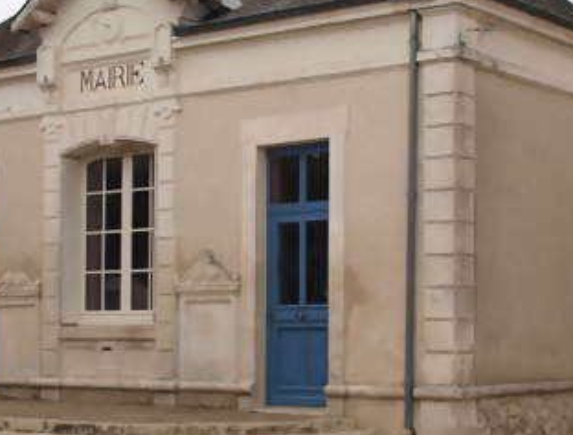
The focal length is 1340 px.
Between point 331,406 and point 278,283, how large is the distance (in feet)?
4.73

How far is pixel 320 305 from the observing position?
41.6 feet

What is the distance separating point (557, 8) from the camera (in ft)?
47.5

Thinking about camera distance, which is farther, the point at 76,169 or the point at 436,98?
the point at 76,169

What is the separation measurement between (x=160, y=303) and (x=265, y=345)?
1233 millimetres

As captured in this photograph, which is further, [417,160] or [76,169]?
[76,169]

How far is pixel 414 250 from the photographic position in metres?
11.8

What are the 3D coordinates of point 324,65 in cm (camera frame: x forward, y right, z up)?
(1257, 35, 142)

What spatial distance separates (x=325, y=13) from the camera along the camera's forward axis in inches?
490

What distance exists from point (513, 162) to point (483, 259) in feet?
3.51

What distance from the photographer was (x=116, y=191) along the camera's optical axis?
14.4 meters

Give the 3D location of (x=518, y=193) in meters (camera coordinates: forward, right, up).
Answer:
(12.57, 2.15, 0.22)

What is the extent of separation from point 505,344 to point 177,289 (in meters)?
3.26

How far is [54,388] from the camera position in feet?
46.7

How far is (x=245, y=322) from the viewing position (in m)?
12.9

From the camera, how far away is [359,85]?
487 inches

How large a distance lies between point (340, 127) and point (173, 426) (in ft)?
10.4

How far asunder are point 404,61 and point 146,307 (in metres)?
3.91

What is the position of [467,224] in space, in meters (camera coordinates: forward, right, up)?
(11.77, 1.57, -0.06)

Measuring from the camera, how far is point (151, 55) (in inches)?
541
